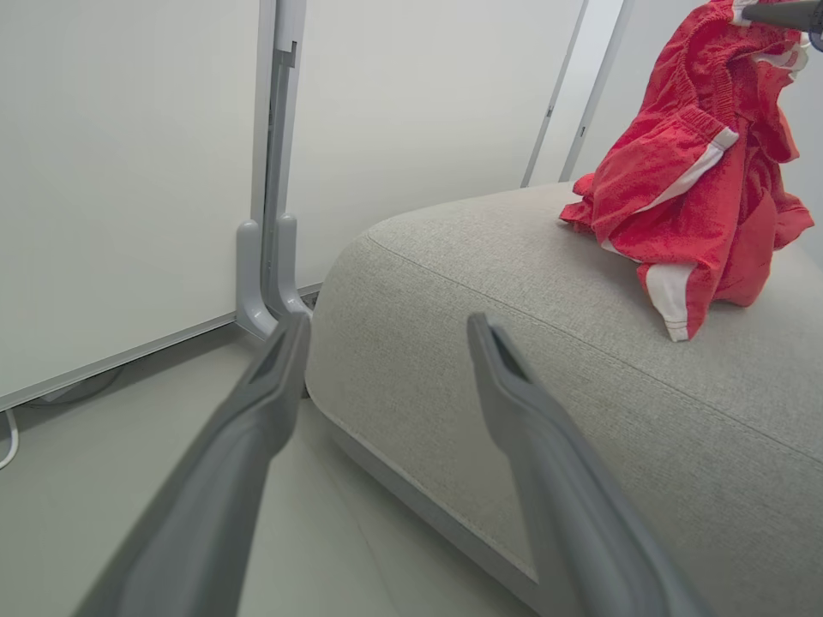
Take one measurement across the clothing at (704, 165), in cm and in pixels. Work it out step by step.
Real span ≈ 17.8 cm
Edge pixels: (634, 120), (802, 229)
Span in the image = √((802 - 634)² + (229 - 120)²) = 200 px
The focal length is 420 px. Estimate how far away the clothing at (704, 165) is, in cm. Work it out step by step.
Depth = focal length · real span / span in the image = 420 · 17.8 / 200 = 37.4 cm
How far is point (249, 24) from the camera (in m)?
0.53
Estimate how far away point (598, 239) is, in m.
0.45
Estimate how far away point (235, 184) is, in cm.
62.1
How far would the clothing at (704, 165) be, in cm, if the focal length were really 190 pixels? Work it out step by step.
Depth = focal length · real span / span in the image = 190 · 17.8 / 200 = 16.9 cm
